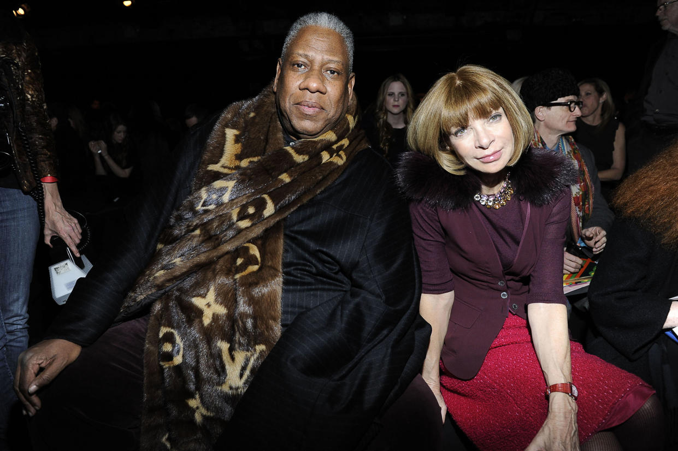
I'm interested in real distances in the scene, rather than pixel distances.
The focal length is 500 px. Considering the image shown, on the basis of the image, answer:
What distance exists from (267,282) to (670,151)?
5.22 ft

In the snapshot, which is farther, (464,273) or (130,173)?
(130,173)

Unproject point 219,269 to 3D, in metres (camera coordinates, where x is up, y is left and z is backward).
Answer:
(-0.16, 0.43, -1.79)

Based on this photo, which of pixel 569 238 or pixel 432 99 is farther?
pixel 569 238

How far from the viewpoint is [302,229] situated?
183 centimetres

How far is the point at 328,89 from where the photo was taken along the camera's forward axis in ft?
6.26

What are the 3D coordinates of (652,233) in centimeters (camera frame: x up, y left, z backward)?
(-3, -114, -181)

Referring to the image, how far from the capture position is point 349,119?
78.9 inches

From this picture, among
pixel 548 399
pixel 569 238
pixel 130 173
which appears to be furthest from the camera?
pixel 130 173

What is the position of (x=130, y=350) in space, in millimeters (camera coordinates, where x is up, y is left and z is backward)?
(-468, 776, -1851)

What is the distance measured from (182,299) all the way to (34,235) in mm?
976

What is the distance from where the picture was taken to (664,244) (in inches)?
70.7

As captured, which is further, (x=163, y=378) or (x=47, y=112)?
(x=47, y=112)

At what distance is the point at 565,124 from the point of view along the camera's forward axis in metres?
3.00

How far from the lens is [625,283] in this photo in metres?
1.85

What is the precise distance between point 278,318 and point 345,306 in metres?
0.24

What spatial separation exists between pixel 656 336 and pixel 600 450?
0.51 m

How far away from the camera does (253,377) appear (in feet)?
5.49

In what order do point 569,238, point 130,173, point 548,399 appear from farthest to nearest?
point 130,173 > point 569,238 > point 548,399

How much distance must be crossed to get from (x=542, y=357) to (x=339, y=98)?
4.02 ft

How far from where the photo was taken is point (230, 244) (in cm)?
178

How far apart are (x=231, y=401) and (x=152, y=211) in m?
0.80

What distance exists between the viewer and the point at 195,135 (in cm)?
205
